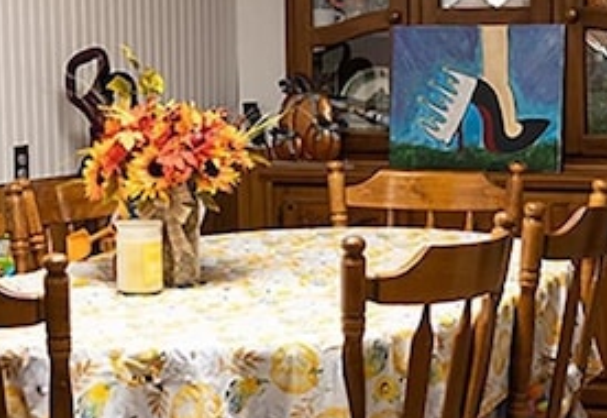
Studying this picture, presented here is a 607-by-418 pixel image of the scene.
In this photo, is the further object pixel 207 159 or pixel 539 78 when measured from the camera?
pixel 539 78

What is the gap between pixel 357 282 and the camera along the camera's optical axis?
2.93m

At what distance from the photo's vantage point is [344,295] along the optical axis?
2947 millimetres

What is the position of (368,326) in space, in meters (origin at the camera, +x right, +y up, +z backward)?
(0.11, -0.20, -3.13)

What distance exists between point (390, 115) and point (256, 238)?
4.97 ft

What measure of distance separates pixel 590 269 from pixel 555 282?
9cm

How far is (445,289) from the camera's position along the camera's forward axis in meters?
3.03

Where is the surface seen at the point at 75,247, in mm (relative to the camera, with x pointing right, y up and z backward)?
(-480, -81, -3932)

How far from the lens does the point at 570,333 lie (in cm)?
362

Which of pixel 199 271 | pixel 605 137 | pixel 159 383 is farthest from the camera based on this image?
pixel 605 137

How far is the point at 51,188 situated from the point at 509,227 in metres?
1.23

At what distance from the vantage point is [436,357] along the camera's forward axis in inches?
125

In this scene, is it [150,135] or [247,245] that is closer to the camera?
[150,135]

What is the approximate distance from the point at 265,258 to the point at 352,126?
1908 mm

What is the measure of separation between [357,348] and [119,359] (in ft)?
1.24

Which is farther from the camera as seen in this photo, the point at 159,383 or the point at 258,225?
the point at 258,225

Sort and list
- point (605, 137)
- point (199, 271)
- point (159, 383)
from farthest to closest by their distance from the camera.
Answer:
point (605, 137), point (199, 271), point (159, 383)

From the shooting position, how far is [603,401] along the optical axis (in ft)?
17.5

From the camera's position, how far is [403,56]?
5.59 m

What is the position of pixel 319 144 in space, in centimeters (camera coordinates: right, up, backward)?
(5, 20, -569)

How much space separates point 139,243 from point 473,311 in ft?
2.09

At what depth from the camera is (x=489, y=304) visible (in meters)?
3.19

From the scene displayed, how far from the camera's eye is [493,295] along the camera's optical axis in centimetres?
318
